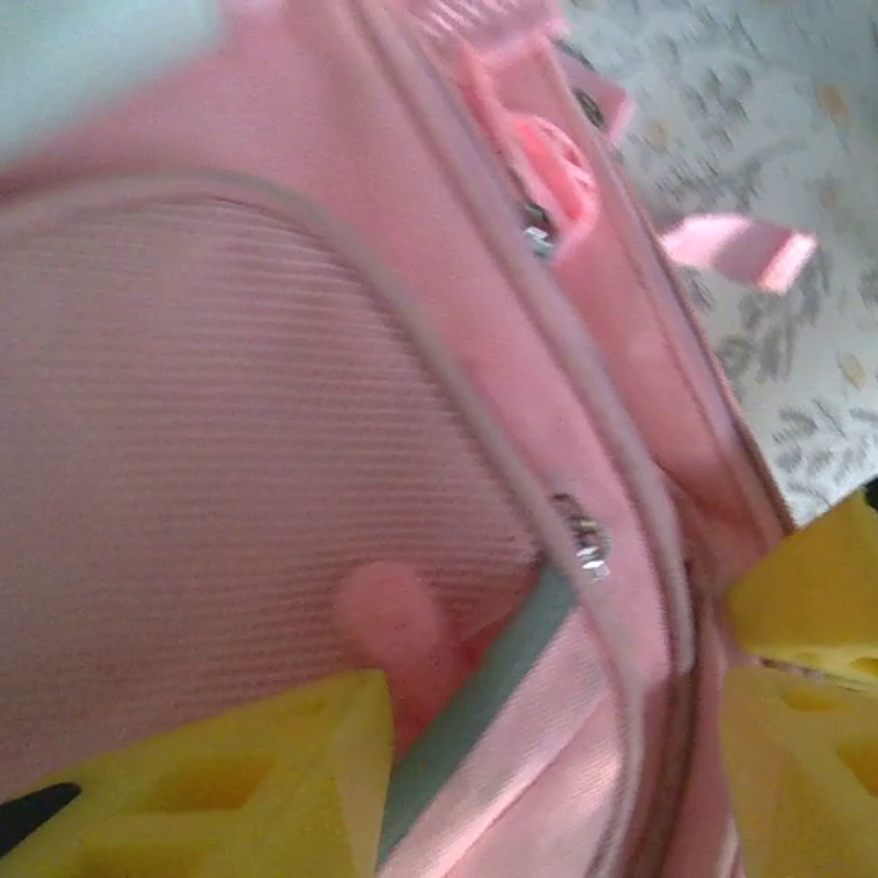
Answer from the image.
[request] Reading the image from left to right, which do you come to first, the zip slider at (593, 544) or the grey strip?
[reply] The grey strip.
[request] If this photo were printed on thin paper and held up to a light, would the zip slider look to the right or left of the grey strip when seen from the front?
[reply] Right.
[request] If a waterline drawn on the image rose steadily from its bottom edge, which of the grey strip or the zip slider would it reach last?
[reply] The zip slider.
